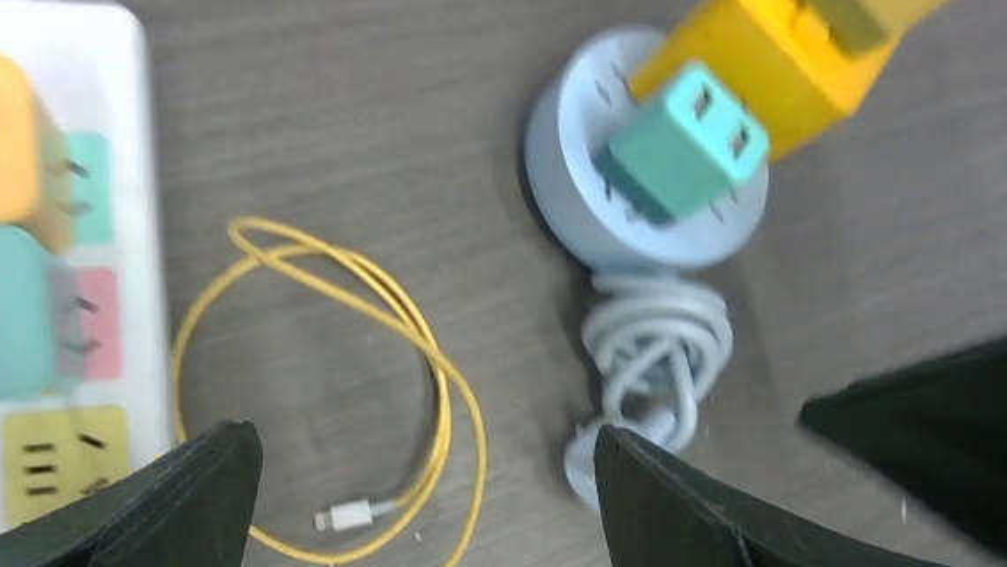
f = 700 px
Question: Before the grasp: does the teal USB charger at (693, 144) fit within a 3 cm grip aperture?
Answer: no

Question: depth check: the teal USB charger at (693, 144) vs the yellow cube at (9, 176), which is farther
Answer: the teal USB charger

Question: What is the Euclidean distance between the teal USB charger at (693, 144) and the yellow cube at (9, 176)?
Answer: around 19.8 cm

